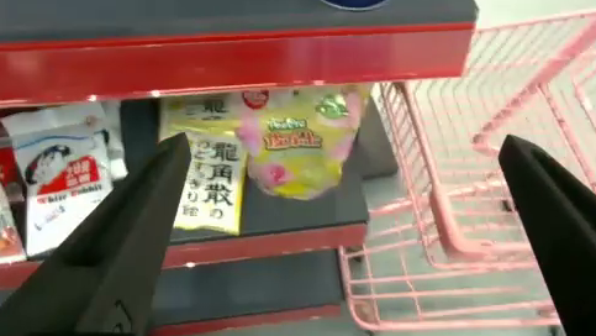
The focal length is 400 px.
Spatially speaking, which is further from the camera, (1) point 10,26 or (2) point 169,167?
(1) point 10,26

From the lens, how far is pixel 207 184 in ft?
2.133

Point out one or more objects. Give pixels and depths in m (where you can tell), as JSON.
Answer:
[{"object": "packets", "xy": [288, 142], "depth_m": 0.572}, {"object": "pink wire cart", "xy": [449, 247]}]

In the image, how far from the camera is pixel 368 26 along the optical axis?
275 mm

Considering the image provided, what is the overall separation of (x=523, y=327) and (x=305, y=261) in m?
0.625

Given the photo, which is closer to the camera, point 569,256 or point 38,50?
point 569,256

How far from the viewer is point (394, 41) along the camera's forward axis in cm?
28.2

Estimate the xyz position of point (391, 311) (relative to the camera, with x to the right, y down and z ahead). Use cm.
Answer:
(24.5, 37.3, 105.8)

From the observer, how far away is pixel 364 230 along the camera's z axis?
671 mm

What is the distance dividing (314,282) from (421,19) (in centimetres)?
82.9

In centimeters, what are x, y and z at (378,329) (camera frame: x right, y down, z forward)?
(18.7, 37.3, 94.5)

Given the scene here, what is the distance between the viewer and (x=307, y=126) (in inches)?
21.64

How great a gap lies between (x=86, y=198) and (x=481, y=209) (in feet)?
3.391

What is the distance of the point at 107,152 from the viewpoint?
2.161ft

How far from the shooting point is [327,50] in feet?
0.925

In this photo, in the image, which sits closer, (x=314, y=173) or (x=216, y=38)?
(x=216, y=38)

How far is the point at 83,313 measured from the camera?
6.5cm

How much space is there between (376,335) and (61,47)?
3.339ft
